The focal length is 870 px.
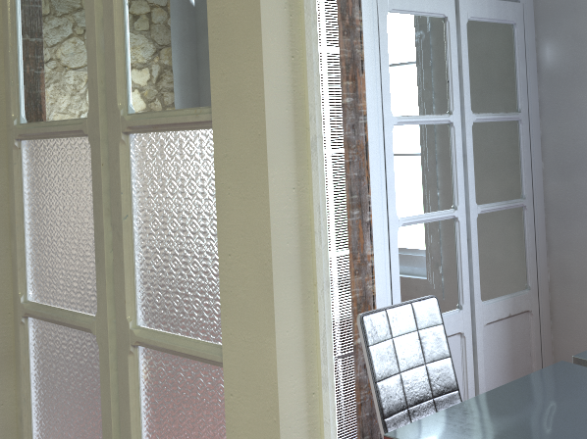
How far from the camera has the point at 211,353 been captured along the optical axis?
5.33 feet

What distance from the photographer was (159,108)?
1703mm

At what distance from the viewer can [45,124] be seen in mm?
2057

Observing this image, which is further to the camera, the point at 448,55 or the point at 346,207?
the point at 448,55

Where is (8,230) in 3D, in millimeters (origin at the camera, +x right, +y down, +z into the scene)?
(-700, 23, 2218)

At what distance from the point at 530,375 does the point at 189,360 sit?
1.79m

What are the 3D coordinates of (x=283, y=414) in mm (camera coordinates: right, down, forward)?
(-14, 291, 1363)

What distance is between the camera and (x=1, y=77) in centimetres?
218

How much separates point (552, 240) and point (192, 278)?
3.11m

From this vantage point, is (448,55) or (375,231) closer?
(375,231)

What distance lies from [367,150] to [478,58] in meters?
0.90

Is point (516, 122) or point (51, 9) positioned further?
point (516, 122)

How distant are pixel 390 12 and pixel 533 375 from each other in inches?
62.0

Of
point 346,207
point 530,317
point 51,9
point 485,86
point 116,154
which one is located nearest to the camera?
point 116,154

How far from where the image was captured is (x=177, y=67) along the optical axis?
64.8 inches

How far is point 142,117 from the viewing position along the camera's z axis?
174 centimetres

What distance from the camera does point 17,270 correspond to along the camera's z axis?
2.21 meters

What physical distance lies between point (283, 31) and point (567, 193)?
10.7 feet

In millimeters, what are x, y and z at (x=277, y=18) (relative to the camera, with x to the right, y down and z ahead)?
(-26, -310, 1320)

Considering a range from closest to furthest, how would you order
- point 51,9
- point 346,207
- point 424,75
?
1. point 51,9
2. point 346,207
3. point 424,75

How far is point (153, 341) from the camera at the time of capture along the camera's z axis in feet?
5.79

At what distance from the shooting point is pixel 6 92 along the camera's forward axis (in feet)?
7.16

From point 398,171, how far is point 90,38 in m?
2.03
